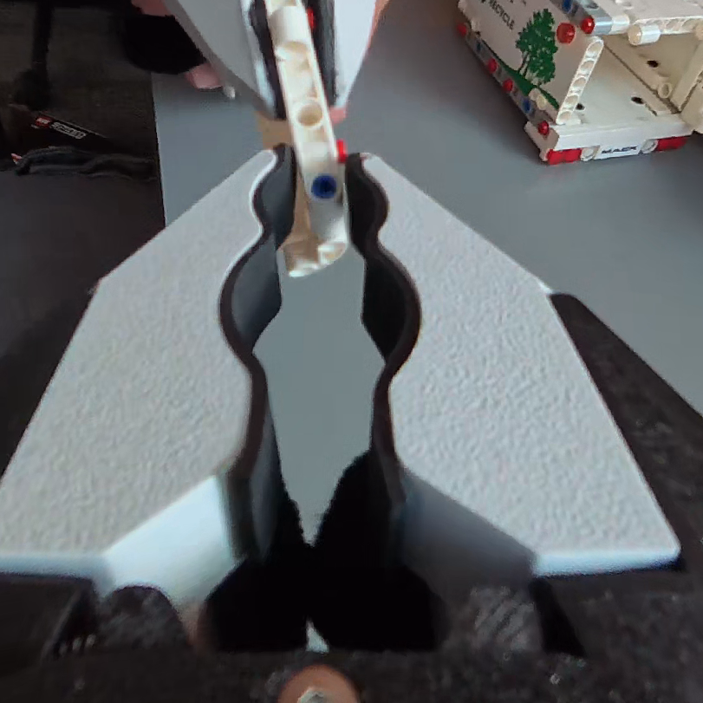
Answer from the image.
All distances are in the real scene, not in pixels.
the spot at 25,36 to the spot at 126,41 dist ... 123.9 cm
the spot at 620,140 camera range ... 29.3 cm
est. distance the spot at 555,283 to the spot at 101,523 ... 22.1 cm
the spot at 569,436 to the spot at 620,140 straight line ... 25.4 cm
